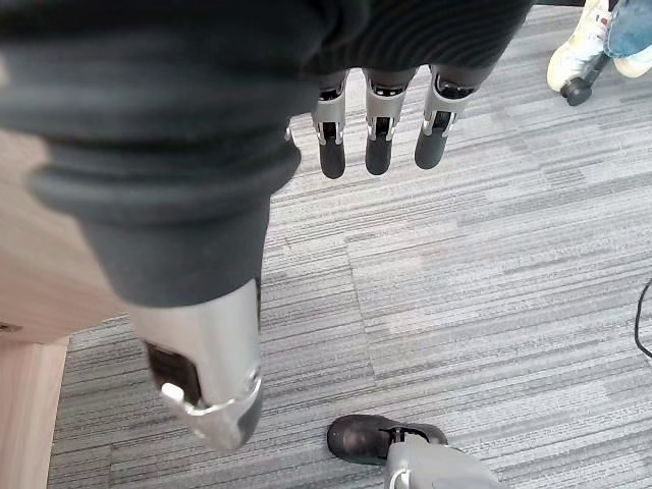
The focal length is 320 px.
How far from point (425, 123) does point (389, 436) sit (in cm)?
42.3

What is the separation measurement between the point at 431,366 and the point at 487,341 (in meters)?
0.099

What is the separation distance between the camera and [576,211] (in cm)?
58.9

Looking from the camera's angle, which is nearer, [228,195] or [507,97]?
[228,195]

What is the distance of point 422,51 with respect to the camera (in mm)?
74

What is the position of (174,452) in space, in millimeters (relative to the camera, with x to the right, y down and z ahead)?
(-206, 293, 490)

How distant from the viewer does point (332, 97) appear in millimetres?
144

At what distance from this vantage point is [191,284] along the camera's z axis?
0.060 meters

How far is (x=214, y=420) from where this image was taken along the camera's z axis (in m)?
0.076

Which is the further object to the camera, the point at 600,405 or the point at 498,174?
the point at 498,174

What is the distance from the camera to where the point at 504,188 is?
0.622m

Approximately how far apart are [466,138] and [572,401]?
1.679ft

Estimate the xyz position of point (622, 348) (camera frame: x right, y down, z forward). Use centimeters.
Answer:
(48.2, 13.7, 49.2)

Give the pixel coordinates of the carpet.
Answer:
[479, 256]

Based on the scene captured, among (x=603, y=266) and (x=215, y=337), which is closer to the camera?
(x=215, y=337)

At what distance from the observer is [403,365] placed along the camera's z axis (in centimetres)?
51.1

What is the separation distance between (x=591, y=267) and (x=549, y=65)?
47.1 centimetres

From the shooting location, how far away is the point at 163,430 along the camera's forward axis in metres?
0.502
